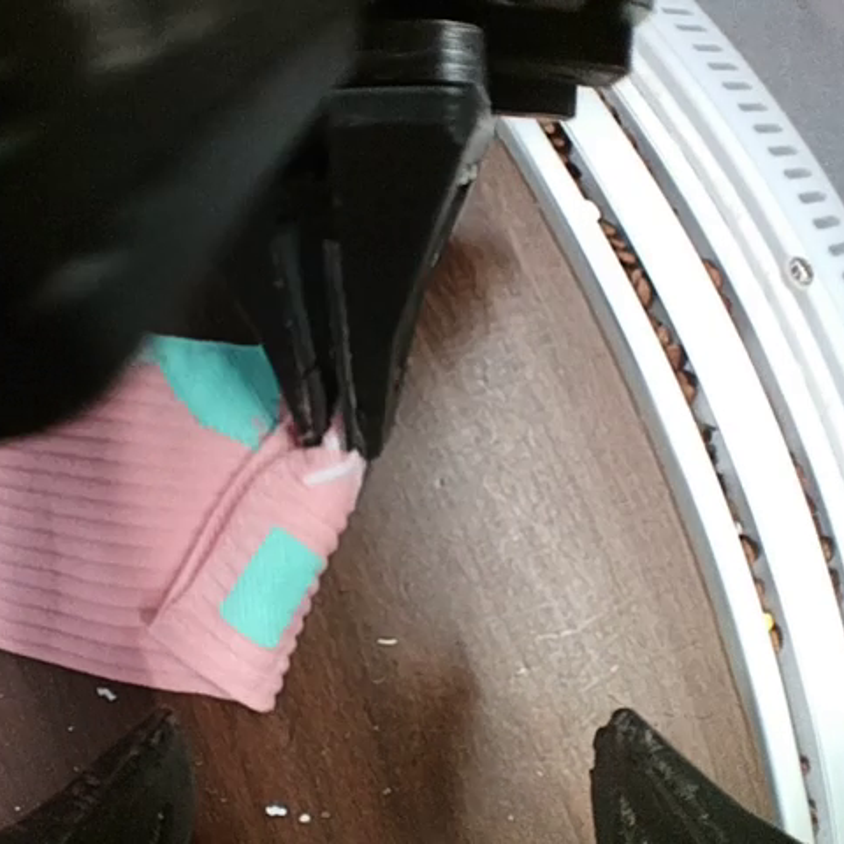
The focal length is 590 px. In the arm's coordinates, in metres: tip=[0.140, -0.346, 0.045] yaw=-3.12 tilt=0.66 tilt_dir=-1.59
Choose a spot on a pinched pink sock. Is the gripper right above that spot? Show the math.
Pinched pink sock: at (146, 544)
Going straight down, the gripper lands at: (387, 701)
Error right in the picture ≈ -0.057 m
Error up in the picture ≈ 0.035 m
Picture right, in the arm's axes = (cos(yaw), sin(yaw)) = (cos(-3.12), sin(-3.12)) = (-1.000, -0.022)
Picture up, in the arm's axes = (-sin(yaw), cos(yaw)) = (0.022, -1.000)
Move = error right * picture right + error up * picture up = -0.057 * (-1.000, -0.022) + 0.035 * (0.022, -1.000) = (0.058, -0.034) m
New position = tip + move = (0.140, -0.346) + (0.058, -0.034) = (0.198, -0.380) m
Length of the move = sqrt(0.058^2 + (-0.034)^2) = 0.067 m
Lined up (within 0.02 m)? 0.067 >= 0.02, so no
